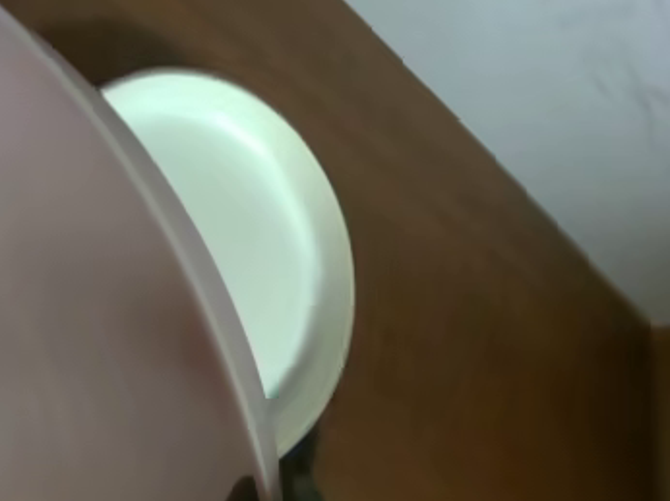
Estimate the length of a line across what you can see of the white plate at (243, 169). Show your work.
Real size ≈ 17.8 cm
Edges: (184, 72), (336, 381)
Size in the image = sqrt((336 - 184)^2 + (381 - 72)^2) = 344 px
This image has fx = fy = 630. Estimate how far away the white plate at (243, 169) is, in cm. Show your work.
Distance = focal length * real size / size in the image = 630 * 17.8 / 344 = 32.6 cm
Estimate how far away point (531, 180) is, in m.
0.63
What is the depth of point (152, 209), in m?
0.10
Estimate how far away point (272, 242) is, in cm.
35.0
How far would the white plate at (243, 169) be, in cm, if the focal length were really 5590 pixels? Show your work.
Distance = focal length * real size / size in the image = 5590 * 17.8 / 344 = 289.2 cm
